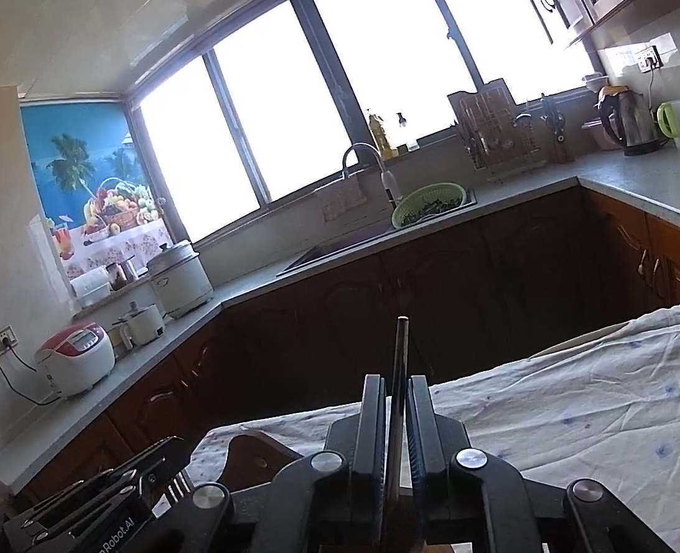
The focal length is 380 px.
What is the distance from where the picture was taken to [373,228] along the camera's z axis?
1.687 meters

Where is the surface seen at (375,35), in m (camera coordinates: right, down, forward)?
(0.150, -1.272, 1.736)

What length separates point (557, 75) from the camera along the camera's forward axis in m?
1.496

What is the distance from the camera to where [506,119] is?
1373mm

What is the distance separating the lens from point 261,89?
201.5cm

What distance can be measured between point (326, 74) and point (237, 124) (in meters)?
0.608

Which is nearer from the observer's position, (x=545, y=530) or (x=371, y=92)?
(x=545, y=530)

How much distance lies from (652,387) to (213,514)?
0.378 m

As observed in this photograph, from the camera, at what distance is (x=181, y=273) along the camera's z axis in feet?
5.488

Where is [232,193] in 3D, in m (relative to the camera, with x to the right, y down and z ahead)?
(-0.664, -0.507, 2.259)

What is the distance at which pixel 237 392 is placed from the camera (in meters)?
1.480

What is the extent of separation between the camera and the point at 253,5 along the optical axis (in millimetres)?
1801

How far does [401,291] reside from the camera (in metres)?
1.316

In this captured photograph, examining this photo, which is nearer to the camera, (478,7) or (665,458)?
(665,458)

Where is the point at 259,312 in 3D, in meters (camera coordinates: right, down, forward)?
(-0.327, 0.144, 1.520)

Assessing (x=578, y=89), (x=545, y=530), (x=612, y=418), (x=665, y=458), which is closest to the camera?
(x=545, y=530)

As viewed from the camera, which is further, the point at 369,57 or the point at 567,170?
the point at 369,57

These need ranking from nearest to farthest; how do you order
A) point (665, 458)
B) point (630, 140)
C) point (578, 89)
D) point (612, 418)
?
point (665, 458) → point (612, 418) → point (630, 140) → point (578, 89)

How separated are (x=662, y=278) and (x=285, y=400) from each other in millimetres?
1494

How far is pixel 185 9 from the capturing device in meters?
1.628

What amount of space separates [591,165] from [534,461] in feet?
3.799

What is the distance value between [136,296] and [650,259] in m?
2.091

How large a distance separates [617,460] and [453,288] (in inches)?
41.63
